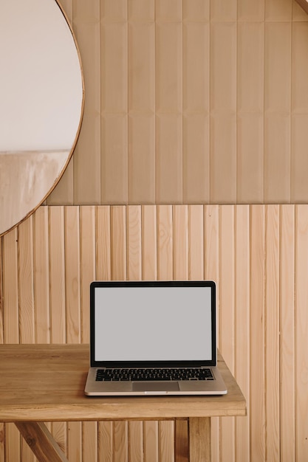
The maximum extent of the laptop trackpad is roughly 0.1m.
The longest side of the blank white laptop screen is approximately 0.3m.
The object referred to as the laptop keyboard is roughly 0.3m long.
